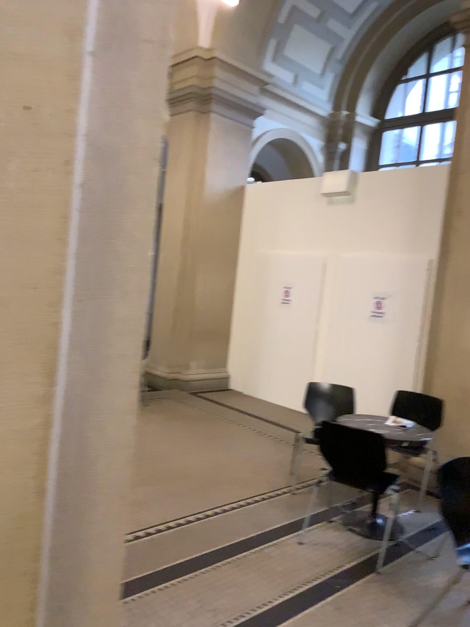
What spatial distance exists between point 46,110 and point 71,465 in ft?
2.65

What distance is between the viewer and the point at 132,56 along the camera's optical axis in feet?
4.01

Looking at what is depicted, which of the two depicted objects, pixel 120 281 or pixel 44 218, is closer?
pixel 44 218

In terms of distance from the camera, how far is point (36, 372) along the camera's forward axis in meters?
1.06

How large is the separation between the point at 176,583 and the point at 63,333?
206 cm

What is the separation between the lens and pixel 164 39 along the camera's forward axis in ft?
4.07

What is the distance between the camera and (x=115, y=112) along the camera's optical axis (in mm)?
1224

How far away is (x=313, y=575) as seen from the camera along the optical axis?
293cm

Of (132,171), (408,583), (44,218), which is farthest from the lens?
(408,583)

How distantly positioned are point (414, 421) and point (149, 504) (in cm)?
206

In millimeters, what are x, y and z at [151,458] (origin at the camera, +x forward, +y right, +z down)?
(4504, -727, 1262)

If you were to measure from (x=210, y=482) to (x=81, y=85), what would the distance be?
3464 millimetres

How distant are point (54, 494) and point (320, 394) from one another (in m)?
3.47

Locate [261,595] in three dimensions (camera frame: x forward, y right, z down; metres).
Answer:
(2.69, 0.13, 1.46)

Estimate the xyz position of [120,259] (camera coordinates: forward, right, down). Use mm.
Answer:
(1265, -281, -126)

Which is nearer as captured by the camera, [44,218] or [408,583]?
[44,218]

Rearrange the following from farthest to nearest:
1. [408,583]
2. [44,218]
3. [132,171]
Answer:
[408,583]
[132,171]
[44,218]

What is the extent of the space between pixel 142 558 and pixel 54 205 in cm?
247

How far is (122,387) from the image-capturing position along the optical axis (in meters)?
1.28

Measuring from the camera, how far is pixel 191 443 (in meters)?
4.97

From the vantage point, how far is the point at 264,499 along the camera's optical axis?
3.92 m

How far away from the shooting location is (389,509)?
3.29 metres
